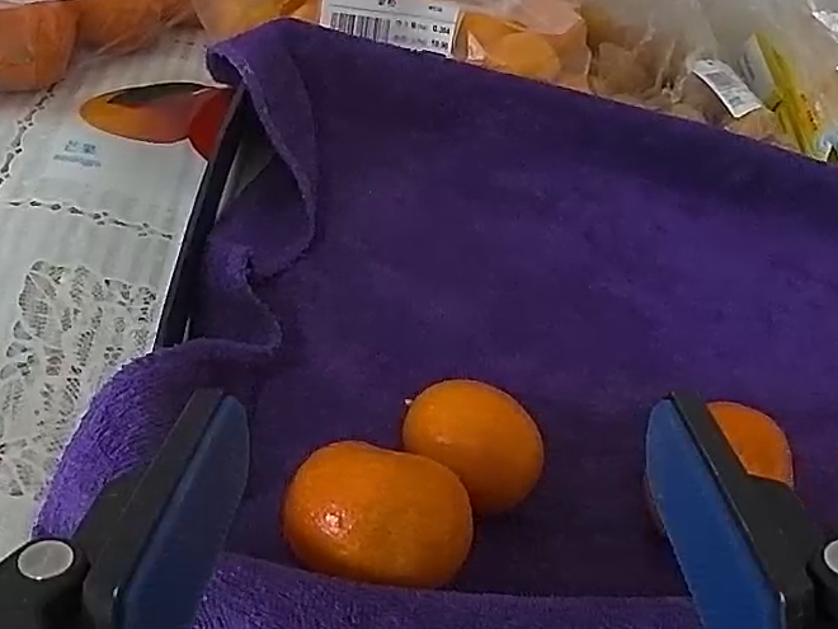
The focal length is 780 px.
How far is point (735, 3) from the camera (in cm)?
30.5
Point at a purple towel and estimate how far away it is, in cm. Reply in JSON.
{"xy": [443, 219], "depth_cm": 27.8}
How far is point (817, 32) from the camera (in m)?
0.286
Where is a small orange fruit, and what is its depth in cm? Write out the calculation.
Pixel: (464, 425)
Edges: (421, 391), (532, 489)
Size in the image = √((532 − 421)² + (489 − 391)²) = 148 px
True size ≈ 3.7 cm
Depth = focal length × true size ÷ size in the image = 780 × 3.7 ÷ 148 = 19.5 cm
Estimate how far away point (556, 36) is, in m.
0.310
